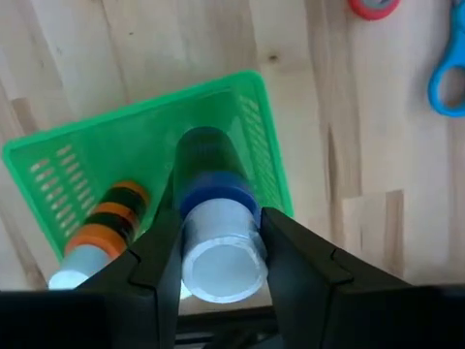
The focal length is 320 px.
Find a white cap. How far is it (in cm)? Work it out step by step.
Location: (224, 267)
Edges: (224, 199), (224, 302)
Size in pixels = 302 - 199 = 103 px
Physical size ~ 3.2 cm
Distance from the camera = focal length * physical size / size in pixels = 320 * 3.2 / 103 = 9.9 cm
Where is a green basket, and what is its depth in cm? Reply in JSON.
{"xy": [67, 161], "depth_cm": 22.8}
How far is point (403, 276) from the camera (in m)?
0.256
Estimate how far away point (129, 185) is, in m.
0.233
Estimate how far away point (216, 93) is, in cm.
21.0
